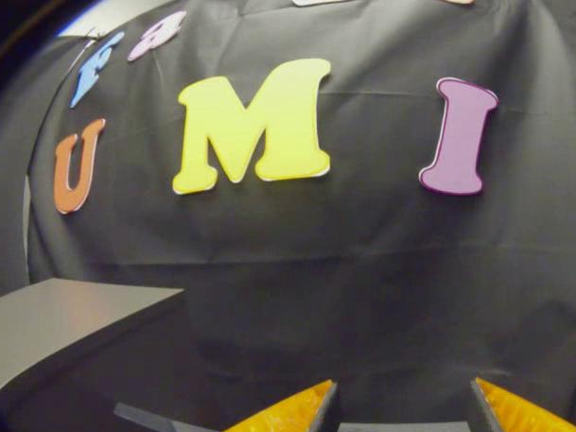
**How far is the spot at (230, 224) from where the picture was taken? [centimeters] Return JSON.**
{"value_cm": 62.9}

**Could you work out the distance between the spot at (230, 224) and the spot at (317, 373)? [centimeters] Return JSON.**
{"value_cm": 41.7}

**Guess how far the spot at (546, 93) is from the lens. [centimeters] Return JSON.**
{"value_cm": 43.0}

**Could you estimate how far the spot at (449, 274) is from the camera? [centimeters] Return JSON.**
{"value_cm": 52.2}

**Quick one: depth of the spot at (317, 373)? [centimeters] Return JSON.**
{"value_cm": 60.0}

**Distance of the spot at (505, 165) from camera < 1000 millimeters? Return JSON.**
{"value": true}

